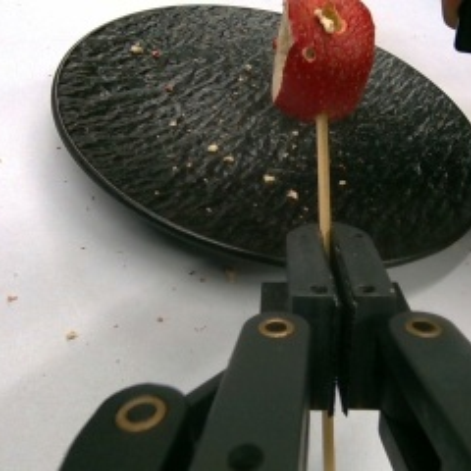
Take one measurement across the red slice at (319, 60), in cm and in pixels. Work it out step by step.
True span ≈ 2.2 cm
Opposite edges: (275, 60), (371, 60)
Span in pixels = 371 − 275 = 96 px
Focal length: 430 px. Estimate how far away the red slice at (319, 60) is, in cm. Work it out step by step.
Distance from the camera = focal length × true span ÷ span in pixels = 430 × 2.2 ÷ 96 = 9.9 cm
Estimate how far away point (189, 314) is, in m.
0.145
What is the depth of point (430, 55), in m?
0.351
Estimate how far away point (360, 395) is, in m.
0.079
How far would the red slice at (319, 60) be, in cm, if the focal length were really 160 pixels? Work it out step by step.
Distance from the camera = focal length × true span ÷ span in pixels = 160 × 2.2 ÷ 96 = 3.7 cm
